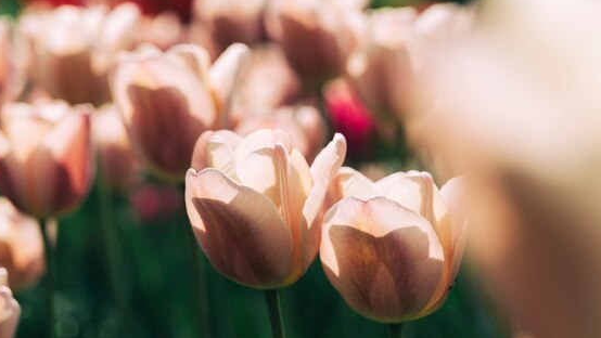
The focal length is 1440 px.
Q1. narrower than 81 mm, the closed tulip bloom near 258,204? True or false?
A1. true

Q2. What's the as-the-crow-flies distance from the tulip petal near 319,195 to the closed tulip bloom near 258,204 (mm)? Number only.
A2. 24

Q3. Estimate depth: the tulip petal near 319,195. [mm] Number only.
A3. 552

